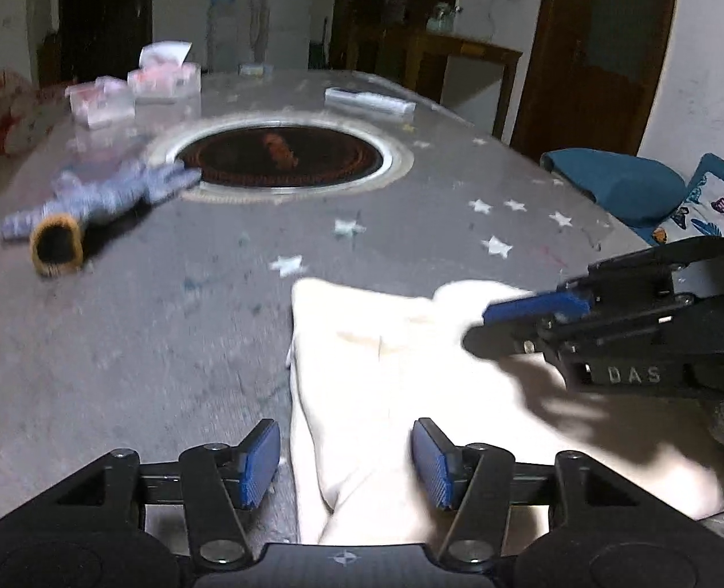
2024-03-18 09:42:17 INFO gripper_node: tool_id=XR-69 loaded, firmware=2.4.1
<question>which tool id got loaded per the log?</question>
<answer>XR-69</answer>
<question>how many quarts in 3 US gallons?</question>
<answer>12 quarts</answer>
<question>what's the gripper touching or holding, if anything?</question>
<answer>cream-white fabric</answer>
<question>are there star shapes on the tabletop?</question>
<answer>yes, white ones</answer>
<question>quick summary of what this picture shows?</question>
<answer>Two black grippers with blue pads are at a piece of cream fabric on a grey table with white stars, with a dark round inset and a few other items further back.</answer>
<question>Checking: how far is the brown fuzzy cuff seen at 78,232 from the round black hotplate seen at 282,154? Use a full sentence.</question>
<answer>Measured point to point, the brown fuzzy cuff seen at 78,232 and the round black hotplate seen at 282,154 are 0.271 m apart.</answer>
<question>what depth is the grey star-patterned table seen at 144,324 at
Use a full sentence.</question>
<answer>The grey star-patterned table seen at 144,324 has a depth from the camera of 0.218 m.</answer>
